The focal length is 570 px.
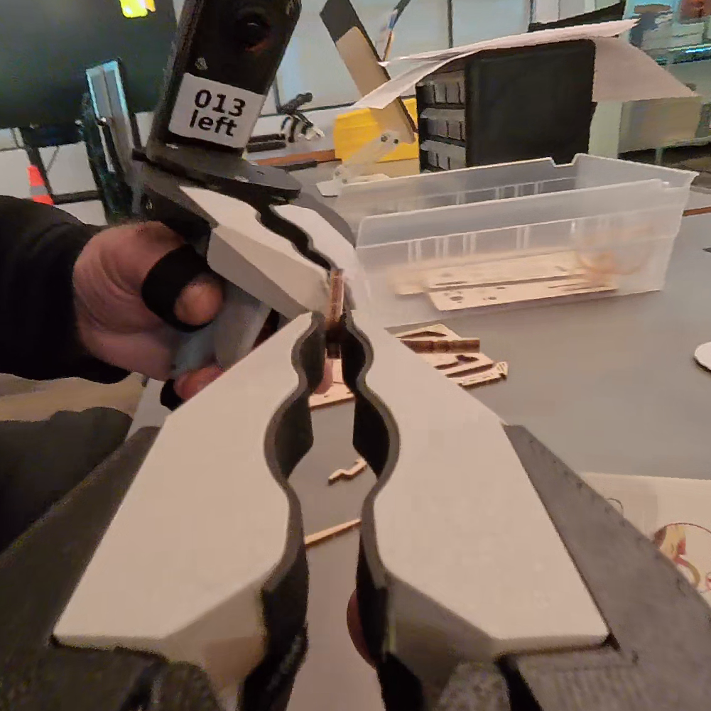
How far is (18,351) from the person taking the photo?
32.3 centimetres

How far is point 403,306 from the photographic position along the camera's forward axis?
514 mm

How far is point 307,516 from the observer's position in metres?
0.292

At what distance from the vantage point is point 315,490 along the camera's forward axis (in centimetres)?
31.3

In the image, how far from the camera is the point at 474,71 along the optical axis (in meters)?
0.702

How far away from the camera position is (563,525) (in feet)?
0.256

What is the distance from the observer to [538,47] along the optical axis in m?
0.701

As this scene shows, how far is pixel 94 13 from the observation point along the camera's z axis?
10.589 ft

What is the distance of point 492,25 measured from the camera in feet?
16.264
